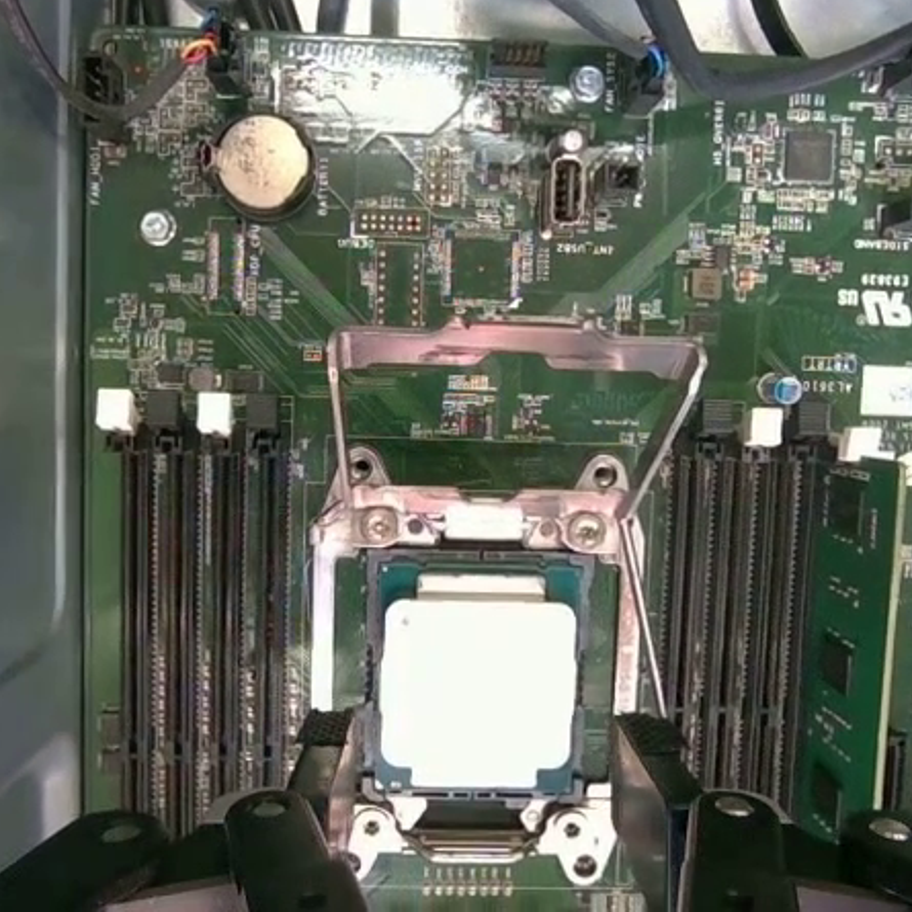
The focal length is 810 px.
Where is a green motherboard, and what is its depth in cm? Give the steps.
Position in the image: (849, 246)
Edge pixels: (589, 782), (594, 48)
Size in pixels = sqrt((594 - 589)**2 + (782 - 48)**2) = 734 px
Actual size ~ 17.2 cm
Distance from the camera = focal length * actual size / size in pixels = 810 * 17.2 / 734 = 19.0 cm
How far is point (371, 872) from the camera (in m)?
0.194
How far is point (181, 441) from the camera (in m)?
0.178
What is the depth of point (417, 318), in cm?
18.6
